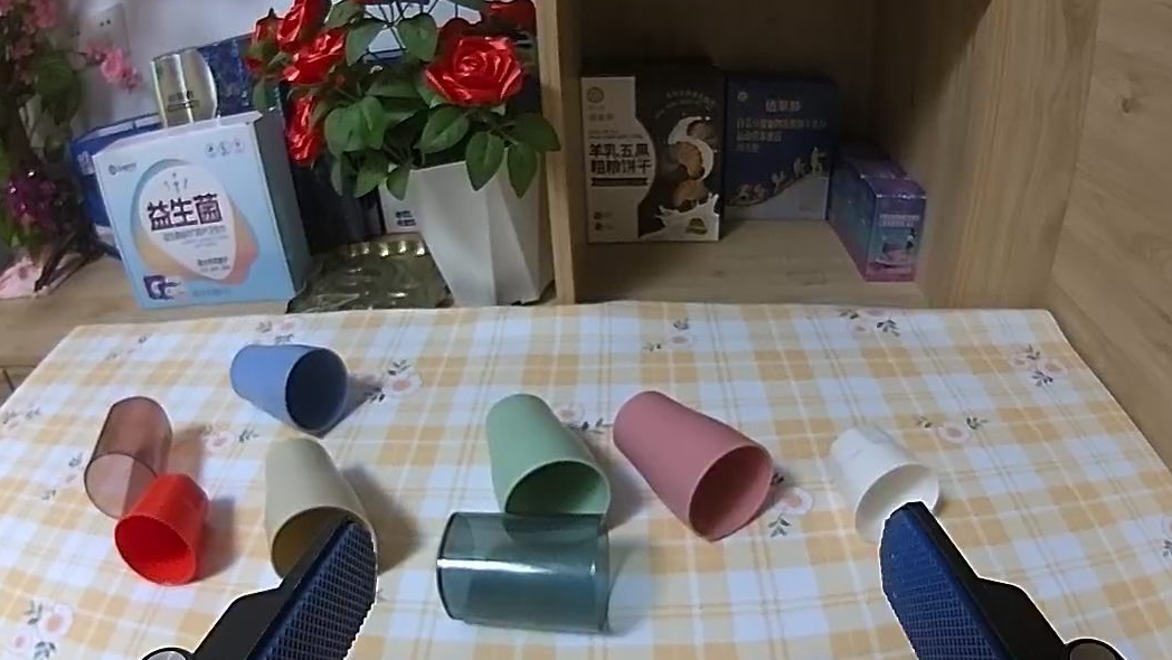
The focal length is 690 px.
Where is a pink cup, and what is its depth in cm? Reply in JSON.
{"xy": [696, 463], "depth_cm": 41.6}
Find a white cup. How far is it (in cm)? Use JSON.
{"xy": [882, 480], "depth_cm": 43.2}
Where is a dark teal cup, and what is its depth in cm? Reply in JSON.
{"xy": [525, 569], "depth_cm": 35.6}
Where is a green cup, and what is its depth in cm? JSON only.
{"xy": [547, 458], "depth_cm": 41.2}
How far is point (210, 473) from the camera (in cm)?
49.4
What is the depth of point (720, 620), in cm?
38.8
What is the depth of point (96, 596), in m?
0.37
